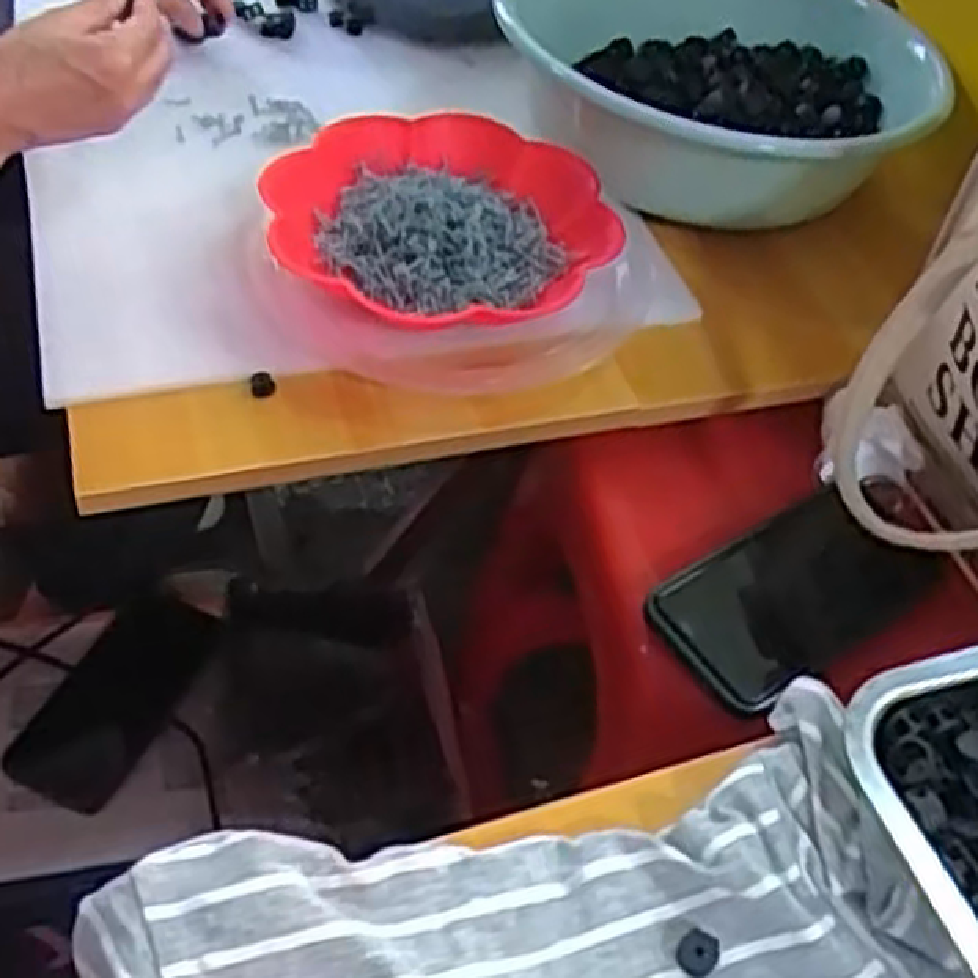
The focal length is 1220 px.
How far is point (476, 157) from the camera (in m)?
0.701
